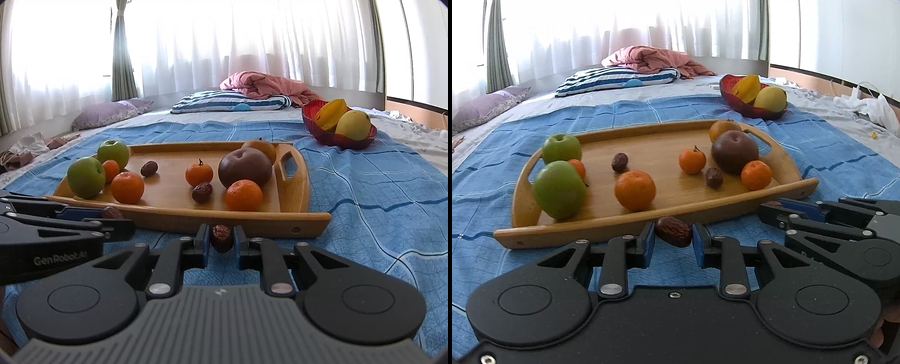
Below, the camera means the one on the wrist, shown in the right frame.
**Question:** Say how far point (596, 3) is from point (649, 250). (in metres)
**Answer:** 1.817 m

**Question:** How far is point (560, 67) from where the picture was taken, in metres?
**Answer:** 1.313 m

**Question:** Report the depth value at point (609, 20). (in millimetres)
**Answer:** 1224 mm

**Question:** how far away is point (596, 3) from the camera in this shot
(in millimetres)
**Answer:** 1104 mm

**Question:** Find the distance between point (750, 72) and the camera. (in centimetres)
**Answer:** 169.6 cm

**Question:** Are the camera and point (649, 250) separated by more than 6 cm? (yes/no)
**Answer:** yes

